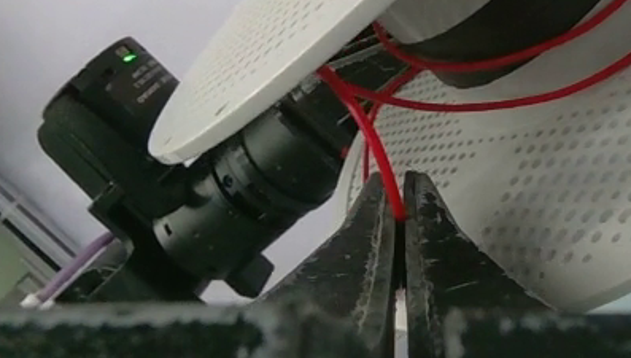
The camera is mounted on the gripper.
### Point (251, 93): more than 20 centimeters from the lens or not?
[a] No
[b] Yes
a

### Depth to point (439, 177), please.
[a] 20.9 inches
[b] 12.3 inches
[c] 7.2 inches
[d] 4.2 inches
c

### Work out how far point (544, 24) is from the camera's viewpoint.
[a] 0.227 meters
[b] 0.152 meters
b

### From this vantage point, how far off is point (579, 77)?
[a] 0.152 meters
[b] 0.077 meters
a

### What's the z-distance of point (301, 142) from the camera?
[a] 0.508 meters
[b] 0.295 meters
b

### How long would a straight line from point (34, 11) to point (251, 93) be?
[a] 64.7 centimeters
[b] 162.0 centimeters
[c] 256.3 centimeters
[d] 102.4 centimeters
a

